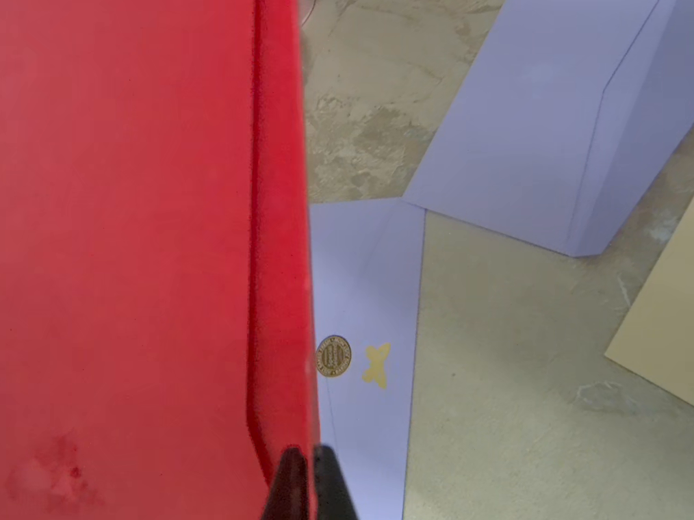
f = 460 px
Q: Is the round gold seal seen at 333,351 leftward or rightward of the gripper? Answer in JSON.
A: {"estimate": "right"}
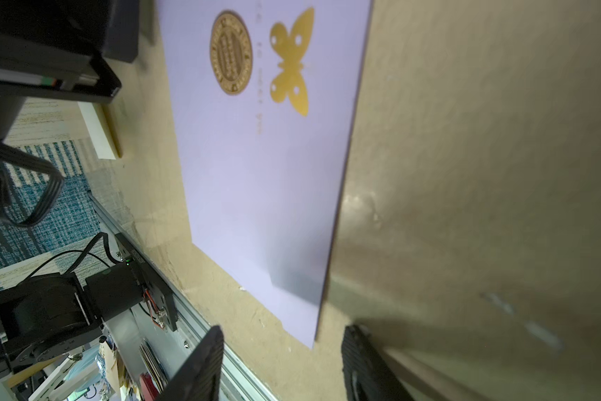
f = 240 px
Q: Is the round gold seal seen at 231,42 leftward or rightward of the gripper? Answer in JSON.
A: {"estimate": "left"}
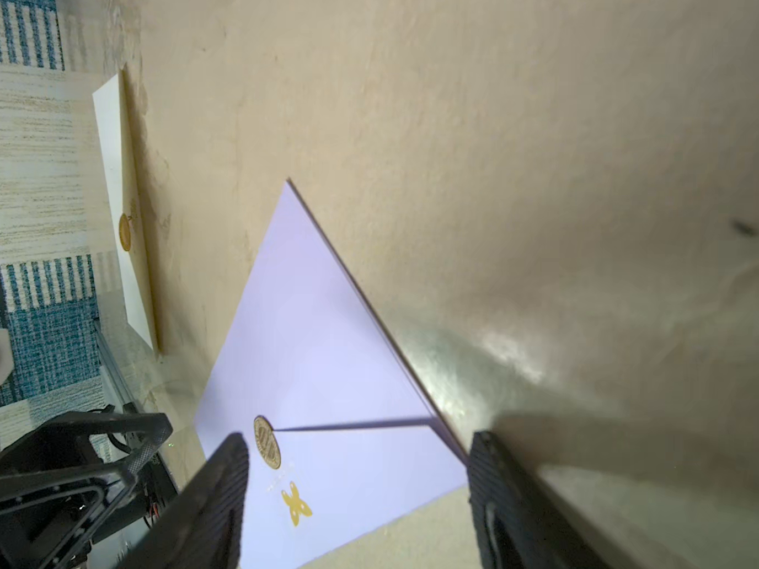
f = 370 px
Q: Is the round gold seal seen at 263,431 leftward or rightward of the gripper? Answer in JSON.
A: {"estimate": "left"}
